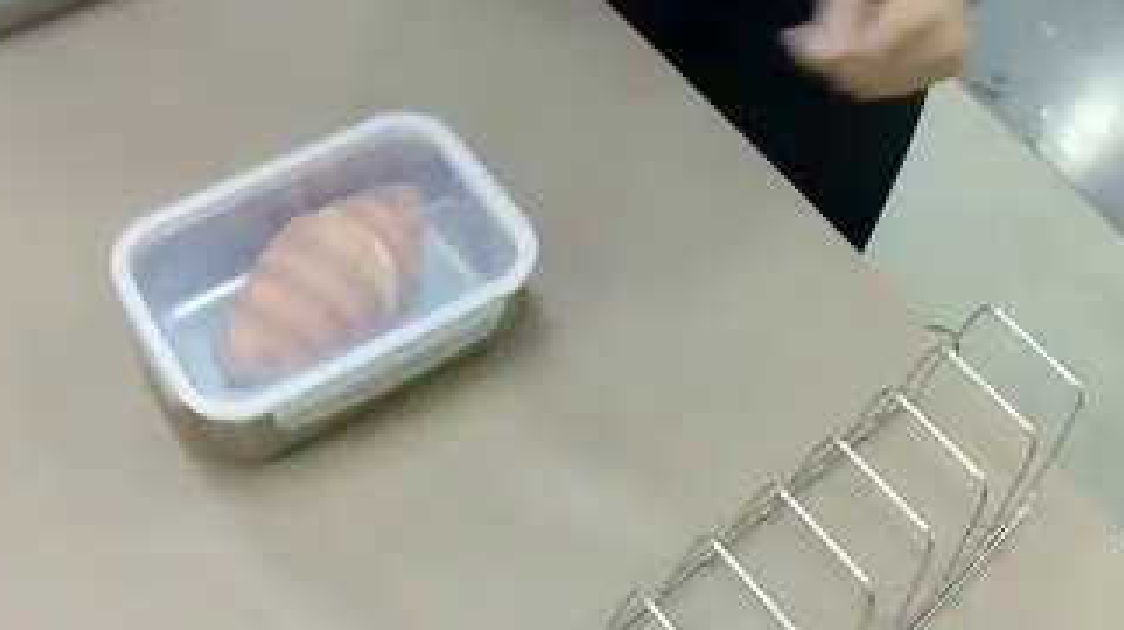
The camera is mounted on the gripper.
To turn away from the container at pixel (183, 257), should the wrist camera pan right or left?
Right
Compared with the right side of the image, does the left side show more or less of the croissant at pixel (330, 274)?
More
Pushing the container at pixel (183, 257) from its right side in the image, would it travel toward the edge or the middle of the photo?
The edge
